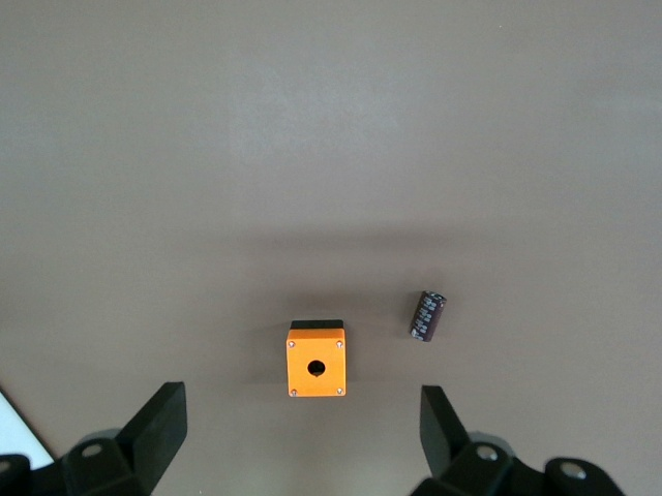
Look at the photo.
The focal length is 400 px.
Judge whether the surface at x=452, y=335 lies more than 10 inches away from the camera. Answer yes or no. yes
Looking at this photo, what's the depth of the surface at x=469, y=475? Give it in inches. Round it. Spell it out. four inches
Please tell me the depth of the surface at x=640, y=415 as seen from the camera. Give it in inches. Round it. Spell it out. twenty-three inches
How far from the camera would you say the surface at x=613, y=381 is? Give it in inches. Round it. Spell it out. twenty-three inches
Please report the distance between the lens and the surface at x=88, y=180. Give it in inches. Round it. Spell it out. twenty inches
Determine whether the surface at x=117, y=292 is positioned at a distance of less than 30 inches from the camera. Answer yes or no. yes
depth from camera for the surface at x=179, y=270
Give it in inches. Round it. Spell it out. twenty-one inches
